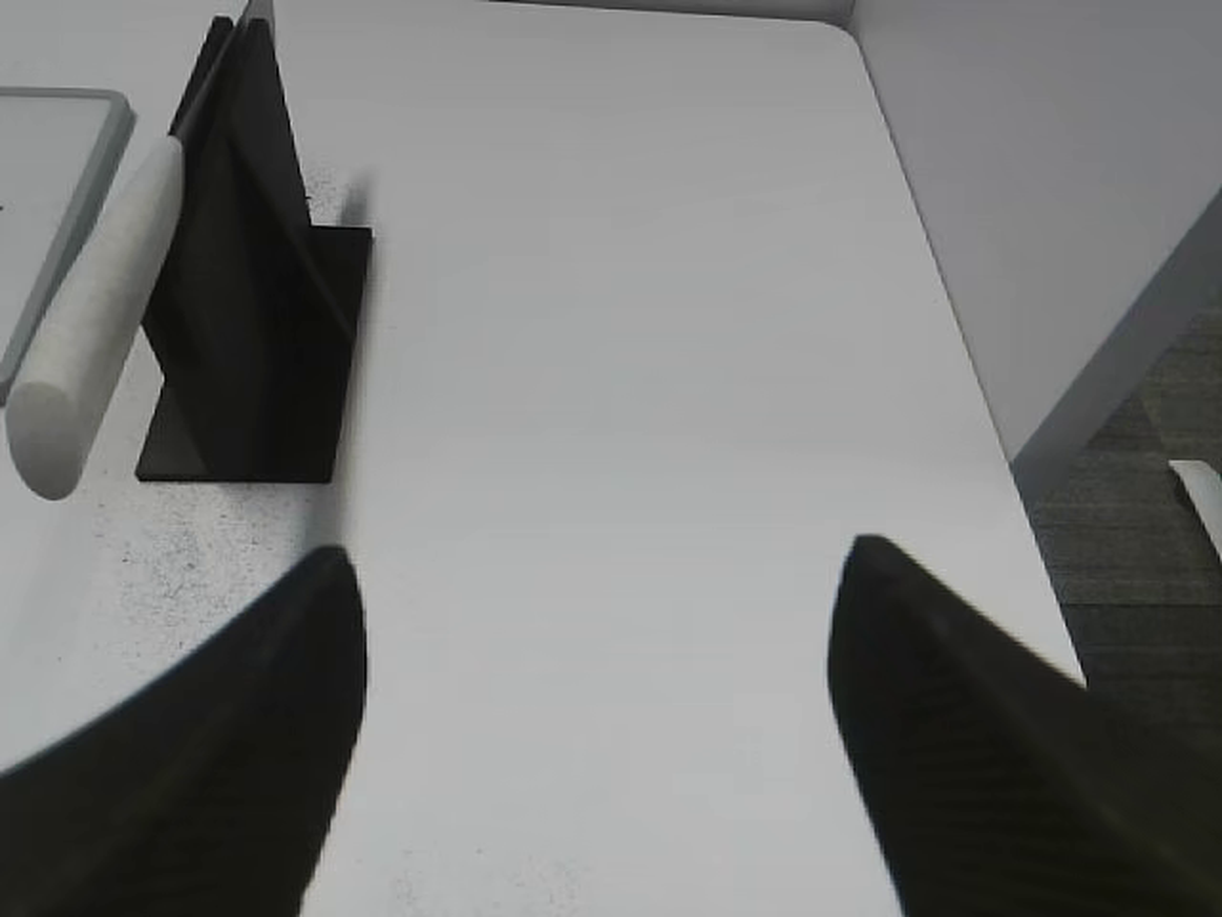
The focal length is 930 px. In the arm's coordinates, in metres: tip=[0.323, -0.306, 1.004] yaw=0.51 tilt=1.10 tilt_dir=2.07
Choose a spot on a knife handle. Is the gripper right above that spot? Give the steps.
Knife handle: pixel (96, 325)
Where the gripper would land: below the picture
Offset right in the picture ≈ -0.130 m
Offset up in the picture ≈ 0.123 m
Picture right, in the arm's axes = (cos(yaw), sin(yaw)) = (cos(0.51), sin(0.51)) = (0.873, 0.488)
Picture up, in the arm's axes = (-sin(yaw), cos(yaw)) = (-0.488, 0.873)
Move = offset right * picture right + offset up * picture up = -0.130 * (0.873, 0.488) + 0.123 * (-0.488, 0.873) = (-0.174, 0.044) m
New position = tip + move = (0.323, -0.306) + (-0.174, 0.044) = (0.149, -0.262) m
Length of the move = sqrt((-0.174)^2 + 0.044^2) = 0.179 m
Lined up (within 0.02 m)? 0.179 >= 0.02, so no
